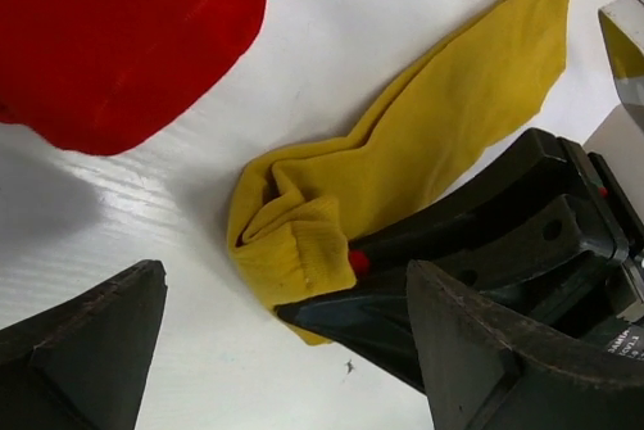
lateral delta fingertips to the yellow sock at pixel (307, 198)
Right: 0.7 cm
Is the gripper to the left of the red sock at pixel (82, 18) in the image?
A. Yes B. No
B
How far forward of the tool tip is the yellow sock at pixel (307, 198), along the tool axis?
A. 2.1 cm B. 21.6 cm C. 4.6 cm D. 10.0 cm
C
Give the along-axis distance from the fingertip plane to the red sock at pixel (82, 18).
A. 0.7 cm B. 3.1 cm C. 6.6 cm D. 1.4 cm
B
